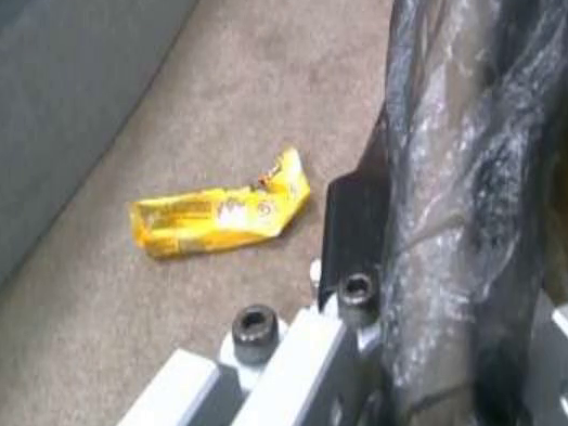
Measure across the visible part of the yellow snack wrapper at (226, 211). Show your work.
Real span ≈ 18.5 cm
Edges: (136, 243), (308, 183)
Span in pixels = √((308 − 136)² + (243 − 183)²) = 182 px
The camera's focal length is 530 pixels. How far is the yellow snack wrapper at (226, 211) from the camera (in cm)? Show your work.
Depth = focal length × real span / span in pixels = 530 × 18.5 / 182 = 53.9 cm
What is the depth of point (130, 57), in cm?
68.2
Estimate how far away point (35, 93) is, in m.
0.550
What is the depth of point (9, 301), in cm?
56.2
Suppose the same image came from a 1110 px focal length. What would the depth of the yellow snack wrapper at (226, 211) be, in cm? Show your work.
Depth = focal length × real span / span in pixels = 1110 × 18.5 / 182 = 112.8 cm
